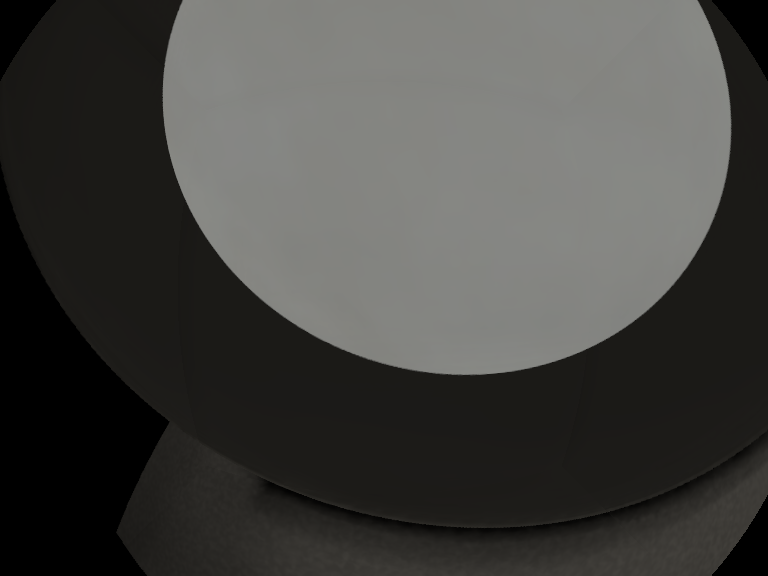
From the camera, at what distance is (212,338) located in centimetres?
2.5

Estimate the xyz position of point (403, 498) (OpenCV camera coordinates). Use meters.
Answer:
(0.008, 0.085, 0.082)

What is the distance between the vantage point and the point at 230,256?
0.25m

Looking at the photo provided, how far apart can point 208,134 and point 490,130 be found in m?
0.22

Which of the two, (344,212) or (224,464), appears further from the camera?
(224,464)

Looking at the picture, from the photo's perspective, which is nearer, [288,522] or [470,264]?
[470,264]

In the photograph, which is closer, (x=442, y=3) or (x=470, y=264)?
(x=442, y=3)

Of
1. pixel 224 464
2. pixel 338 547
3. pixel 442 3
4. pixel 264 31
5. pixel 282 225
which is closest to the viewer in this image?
pixel 442 3

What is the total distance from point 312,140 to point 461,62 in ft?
0.36

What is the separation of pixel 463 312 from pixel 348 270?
0.350ft

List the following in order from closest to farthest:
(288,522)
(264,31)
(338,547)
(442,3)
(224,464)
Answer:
1. (442,3)
2. (264,31)
3. (338,547)
4. (288,522)
5. (224,464)

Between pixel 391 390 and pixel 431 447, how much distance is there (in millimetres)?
16

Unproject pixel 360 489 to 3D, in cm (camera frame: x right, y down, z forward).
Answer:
(-1.0, 8.2, 8.5)

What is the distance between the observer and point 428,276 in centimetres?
20.8

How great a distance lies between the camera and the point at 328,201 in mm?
186

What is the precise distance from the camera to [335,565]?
29.98 inches

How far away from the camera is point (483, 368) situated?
267mm

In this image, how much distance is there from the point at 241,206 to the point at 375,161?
0.13m

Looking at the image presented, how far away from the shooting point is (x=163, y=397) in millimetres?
101

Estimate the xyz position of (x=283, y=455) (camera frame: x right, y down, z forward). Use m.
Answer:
(-0.032, 0.054, 0.068)

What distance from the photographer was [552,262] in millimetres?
172

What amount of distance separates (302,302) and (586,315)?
0.923 feet

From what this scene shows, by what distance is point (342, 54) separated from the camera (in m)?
0.12
